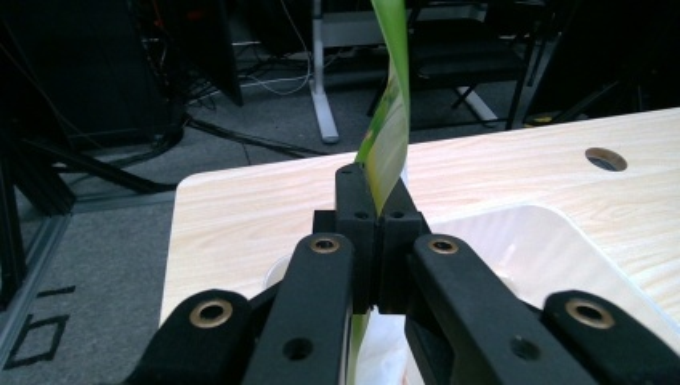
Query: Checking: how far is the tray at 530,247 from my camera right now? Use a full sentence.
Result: Along the camera's viewing axis, the tray at 530,247 is 0.29 m out.
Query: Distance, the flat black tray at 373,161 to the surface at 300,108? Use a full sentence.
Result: This photo doesn't show any flat black tray.
